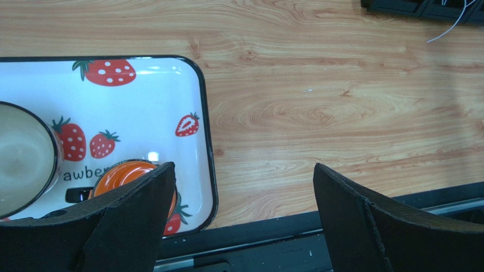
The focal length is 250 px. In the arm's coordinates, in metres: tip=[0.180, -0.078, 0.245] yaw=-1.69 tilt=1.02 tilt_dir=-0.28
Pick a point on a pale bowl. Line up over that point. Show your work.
Pale bowl: pixel (22, 153)
Where the gripper would land: (207, 169)
Offset right in the image ≈ -0.238 m
Offset up in the image ≈ 0.019 m
Image right, in the arm's axes = (cos(yaw), sin(yaw)) = (cos(-1.69), sin(-1.69)) = (-0.119, -0.993)
Image up, in the arm's axes = (-sin(yaw), cos(yaw)) = (0.993, -0.119)
Move = offset right · image right + offset up · image up = -0.238 · (-0.119, -0.993) + 0.019 · (0.993, -0.119) = (0.047, 0.234) m
New position = tip + move = (0.180, -0.078) + (0.047, 0.234) = (0.227, 0.156) m
Distance to move = √(0.047² + 0.234²) = 0.239 m
Lined up to begin with (within 0.02 m)? 0.239 ≥ 0.02, so no
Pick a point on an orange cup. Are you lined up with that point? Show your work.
Orange cup: pixel (122, 173)
Where the gripper would land: (207, 169)
Offset right in the image ≈ -0.100 m
Offset up in the image ≈ -0.005 m
Image right, in the arm's axes = (cos(yaw), sin(yaw)) = (cos(-1.69), sin(-1.69)) = (-0.119, -0.993)
Image up, in the arm's axes = (-sin(yaw), cos(yaw)) = (0.993, -0.119)
Move = offset right · image right + offset up · image up = -0.100 · (-0.119, -0.993) + (-0.005) · (0.993, -0.119) = (0.007, 0.100) m
New position = tip + move = (0.180, -0.078) + (0.007, 0.100) = (0.187, 0.022) m
Distance to move = √(0.007² + 0.100²) = 0.100 m
Lined up (within 0.02 m)? 0.100 ≥ 0.02, so no
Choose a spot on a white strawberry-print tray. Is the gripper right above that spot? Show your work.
White strawberry-print tray: pixel (166, 101)
Where the gripper would land: (207, 169)
Offset right in the image ≈ -0.065 m
Offset up in the image ≈ 0.102 m
Image right, in the arm's axes = (cos(yaw), sin(yaw)) = (cos(-1.69), sin(-1.69)) = (-0.119, -0.993)
Image up, in the arm's axes = (-sin(yaw), cos(yaw)) = (0.993, -0.119)
Move = offset right · image right + offset up · image up = -0.065 · (-0.119, -0.993) + 0.102 · (0.993, -0.119) = (0.109, 0.052) m
New position = tip + move = (0.180, -0.078) + (0.109, 0.052) = (0.289, -0.026) m
Distance to move = √(0.109² + 0.052²) = 0.121 m
Lined up (within 0.02 m)? 0.121 ≥ 0.02, so no
